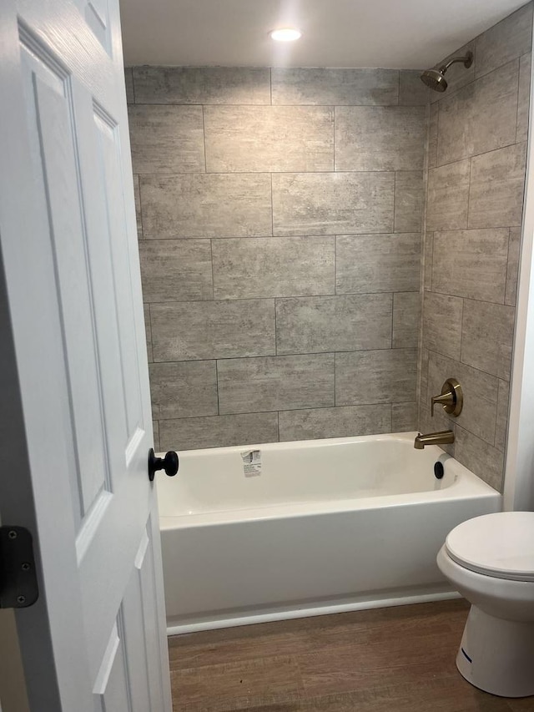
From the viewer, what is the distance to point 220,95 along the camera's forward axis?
8.43ft

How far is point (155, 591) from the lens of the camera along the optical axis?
1342 mm

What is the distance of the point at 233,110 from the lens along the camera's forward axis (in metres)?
2.59

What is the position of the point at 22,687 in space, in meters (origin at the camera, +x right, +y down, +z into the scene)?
(-0.28, 0.39, 0.62)

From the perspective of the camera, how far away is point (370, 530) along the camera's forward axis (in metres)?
2.26

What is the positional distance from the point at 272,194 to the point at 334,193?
1.06ft

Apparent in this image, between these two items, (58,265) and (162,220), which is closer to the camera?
(58,265)

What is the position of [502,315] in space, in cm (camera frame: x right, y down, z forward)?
(97, -17, 218)

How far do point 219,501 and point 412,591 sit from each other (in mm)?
1082

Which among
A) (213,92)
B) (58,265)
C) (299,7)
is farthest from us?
(213,92)

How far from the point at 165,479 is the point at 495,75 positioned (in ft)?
7.85

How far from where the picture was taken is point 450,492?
2.33 metres

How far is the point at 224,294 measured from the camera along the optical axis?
276cm

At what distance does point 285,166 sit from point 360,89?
1.74ft

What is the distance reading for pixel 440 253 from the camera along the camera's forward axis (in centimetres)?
269

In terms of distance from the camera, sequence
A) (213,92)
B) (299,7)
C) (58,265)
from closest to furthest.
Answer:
1. (58,265)
2. (299,7)
3. (213,92)

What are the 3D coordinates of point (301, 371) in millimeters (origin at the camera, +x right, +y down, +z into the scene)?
(190, 82, 2904)

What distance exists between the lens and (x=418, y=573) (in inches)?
91.6

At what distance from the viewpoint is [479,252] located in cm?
233

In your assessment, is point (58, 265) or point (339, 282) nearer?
point (58, 265)

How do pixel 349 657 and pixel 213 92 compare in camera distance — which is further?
pixel 213 92

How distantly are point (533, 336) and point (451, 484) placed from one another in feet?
2.81

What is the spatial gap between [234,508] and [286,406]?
2.06 ft
